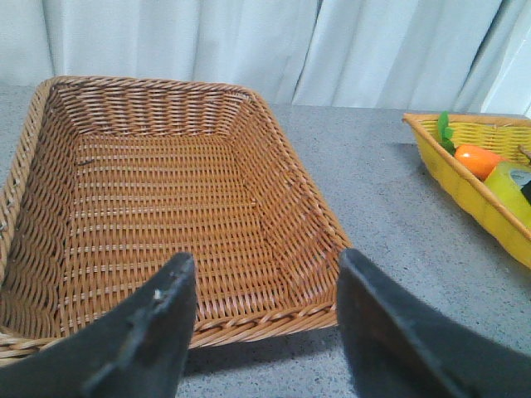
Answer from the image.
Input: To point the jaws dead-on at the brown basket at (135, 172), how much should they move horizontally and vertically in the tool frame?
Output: It's 12.8cm left and 6.4cm down.
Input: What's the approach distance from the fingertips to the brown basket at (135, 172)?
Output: Looks like 29.8cm.
